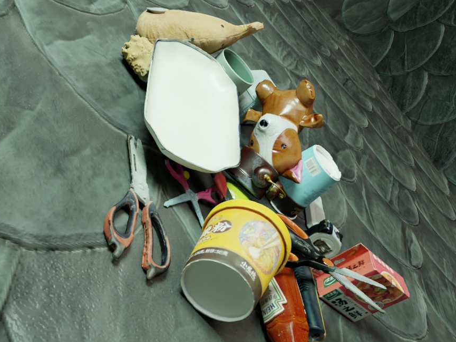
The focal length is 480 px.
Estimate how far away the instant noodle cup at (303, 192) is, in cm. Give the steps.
Edges: (272, 207), (331, 156)
Physical size: about 14.7 cm
Size in the image = sqrt((331 - 272)^2 + (207 - 156)^2) = 78 px
Distance = focal length * physical size / size in the image = 480 * 14.7 / 78 = 90.5 cm
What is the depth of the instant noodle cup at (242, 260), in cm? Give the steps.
Edges: (263, 205), (208, 317)
Physical size: about 15.4 cm
Size in the image = sqrt((263 - 208)^2 + (317 - 205)^2) = 125 px
Distance = focal length * physical size / size in the image = 480 * 15.4 / 125 = 59.1 cm
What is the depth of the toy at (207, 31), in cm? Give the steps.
Edges: (142, 12), (261, 30)
Physical size: about 21.5 cm
Size in the image = sqrt((261 - 142)^2 + (30 - 12)^2) = 120 px
Distance = focal length * physical size / size in the image = 480 * 21.5 / 120 = 86.0 cm
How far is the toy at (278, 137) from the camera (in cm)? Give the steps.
Edges: (300, 81), (300, 181)
Physical size: about 18.1 cm
Size in the image = 181 - 81 = 100 px
Distance = focal length * physical size / size in the image = 480 * 18.1 / 100 = 86.9 cm
